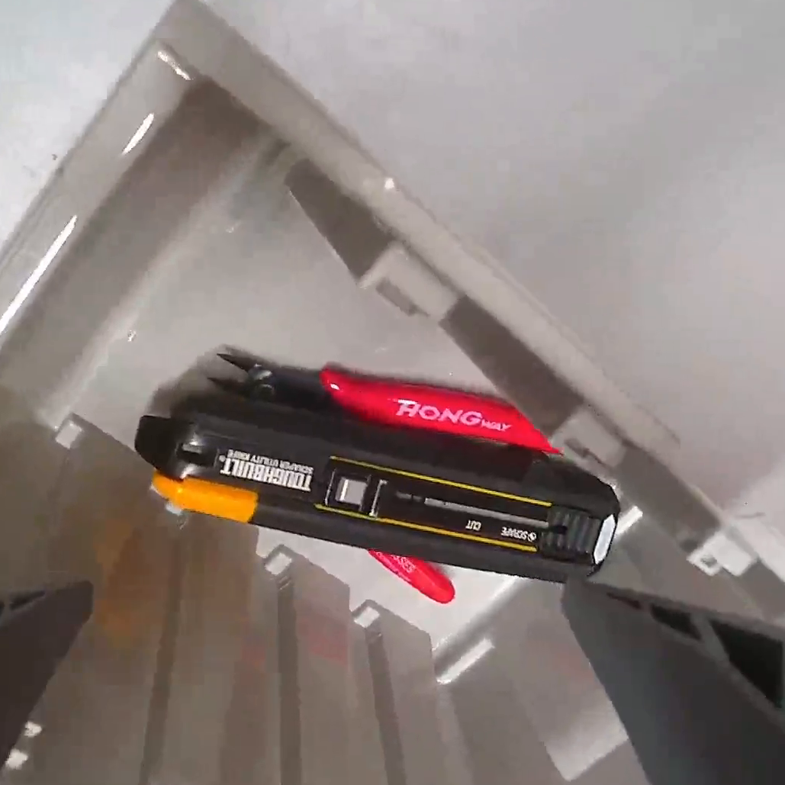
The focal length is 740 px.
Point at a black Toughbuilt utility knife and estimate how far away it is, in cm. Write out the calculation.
Location: (378, 500)
Edges: (136, 440), (616, 530)
Size in pixels = √((616 − 136)² + (530 − 440)²) = 488 px
Real size ≈ 16.2 cm
Distance = focal length × real size ÷ size in pixels = 740 × 16.2 ÷ 488 = 24.6 cm
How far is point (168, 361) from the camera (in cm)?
23.9
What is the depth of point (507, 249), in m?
0.234
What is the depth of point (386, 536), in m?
0.235
